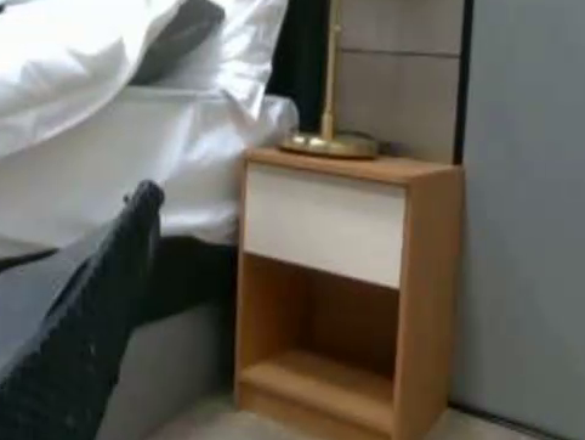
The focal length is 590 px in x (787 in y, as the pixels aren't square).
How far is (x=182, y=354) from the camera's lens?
1.21m

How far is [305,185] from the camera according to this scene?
112.2 centimetres

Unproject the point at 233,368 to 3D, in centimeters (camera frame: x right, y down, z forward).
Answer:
(-12.5, 25.1, 135.9)

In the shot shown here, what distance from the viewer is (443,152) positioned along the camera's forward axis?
4.129 feet

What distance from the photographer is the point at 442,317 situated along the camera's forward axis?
120.3 centimetres

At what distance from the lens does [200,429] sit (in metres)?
1.20

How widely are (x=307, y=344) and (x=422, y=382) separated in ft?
1.12

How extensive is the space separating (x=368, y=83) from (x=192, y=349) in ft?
1.91

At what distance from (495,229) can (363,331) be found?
1.155 ft

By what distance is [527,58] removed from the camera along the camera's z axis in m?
1.14

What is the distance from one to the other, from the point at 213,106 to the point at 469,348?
0.66 m

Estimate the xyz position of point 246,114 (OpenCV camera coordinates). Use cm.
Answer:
(-8.6, -15.8, 122.7)

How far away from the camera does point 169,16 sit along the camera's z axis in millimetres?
1110

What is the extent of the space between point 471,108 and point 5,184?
85.4 centimetres

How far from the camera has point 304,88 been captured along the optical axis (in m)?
1.44

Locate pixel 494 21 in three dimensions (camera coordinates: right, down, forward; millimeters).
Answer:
(415, -305, 1176)

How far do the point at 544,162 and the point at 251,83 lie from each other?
24.10 inches

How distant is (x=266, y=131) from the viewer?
1.28m
